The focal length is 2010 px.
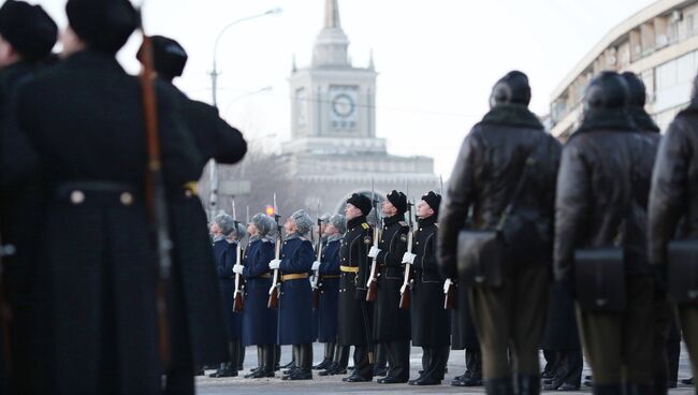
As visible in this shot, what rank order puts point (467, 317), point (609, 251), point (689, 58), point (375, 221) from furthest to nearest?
point (689, 58), point (375, 221), point (467, 317), point (609, 251)

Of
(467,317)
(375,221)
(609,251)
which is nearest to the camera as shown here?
(609,251)

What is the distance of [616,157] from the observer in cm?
1102

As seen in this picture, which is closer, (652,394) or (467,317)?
(652,394)

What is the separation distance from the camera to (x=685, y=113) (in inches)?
410

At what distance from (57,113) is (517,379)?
359 centimetres

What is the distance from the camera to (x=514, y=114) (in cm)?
1174

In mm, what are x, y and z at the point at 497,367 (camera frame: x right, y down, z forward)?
(834, 955, 11250)

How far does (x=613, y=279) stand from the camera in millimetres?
10766

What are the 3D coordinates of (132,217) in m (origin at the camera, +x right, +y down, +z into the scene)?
(-1.00, 0.09, 9.25)

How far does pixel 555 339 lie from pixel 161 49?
692 centimetres

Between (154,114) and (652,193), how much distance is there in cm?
275

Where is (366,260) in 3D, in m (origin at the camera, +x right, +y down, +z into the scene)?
(0.18, 0.65, 20.84)

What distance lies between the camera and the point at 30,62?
10.3 meters

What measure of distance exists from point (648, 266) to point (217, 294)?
2.38 m

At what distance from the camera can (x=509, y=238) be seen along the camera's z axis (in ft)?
37.3

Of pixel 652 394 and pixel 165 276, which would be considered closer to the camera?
pixel 165 276

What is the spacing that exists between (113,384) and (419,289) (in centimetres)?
1088

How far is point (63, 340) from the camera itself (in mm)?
9000

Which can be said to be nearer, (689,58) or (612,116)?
(612,116)

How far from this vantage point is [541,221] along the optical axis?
11492mm

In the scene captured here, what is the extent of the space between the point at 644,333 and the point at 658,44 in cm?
6585

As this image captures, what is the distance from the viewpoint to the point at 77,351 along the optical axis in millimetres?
9008
